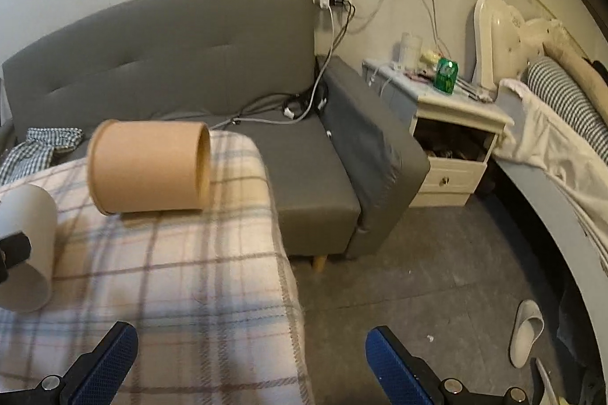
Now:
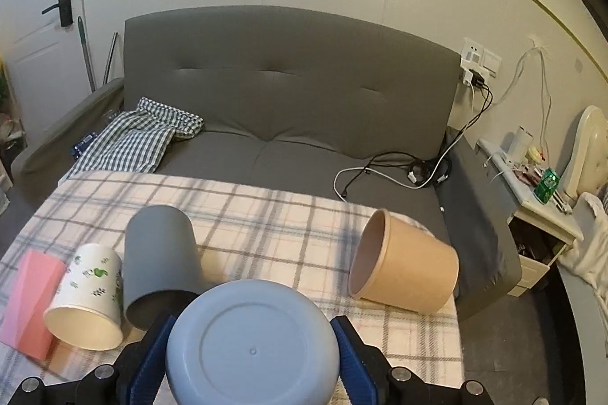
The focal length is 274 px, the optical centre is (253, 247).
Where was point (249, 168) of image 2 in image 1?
hidden
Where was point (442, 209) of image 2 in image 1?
[329, 133]
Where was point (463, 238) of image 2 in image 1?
[354, 151]
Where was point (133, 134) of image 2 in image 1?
[23, 163]
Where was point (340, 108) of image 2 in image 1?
[197, 73]
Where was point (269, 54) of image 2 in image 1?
[120, 49]
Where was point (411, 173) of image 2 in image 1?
[287, 110]
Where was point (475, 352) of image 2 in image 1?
[427, 271]
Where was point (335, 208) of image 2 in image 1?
hidden
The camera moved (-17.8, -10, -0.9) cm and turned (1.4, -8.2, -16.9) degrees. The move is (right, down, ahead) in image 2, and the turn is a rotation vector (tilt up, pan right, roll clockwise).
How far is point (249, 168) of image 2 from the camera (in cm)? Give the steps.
Match in image 1: hidden, so can't triangulate
Estimated depth ≈ 73.9 cm
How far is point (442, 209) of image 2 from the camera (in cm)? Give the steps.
Match in image 1: (329, 133)
Lens distortion: too large to triangulate
Estimated depth ≈ 67.1 cm
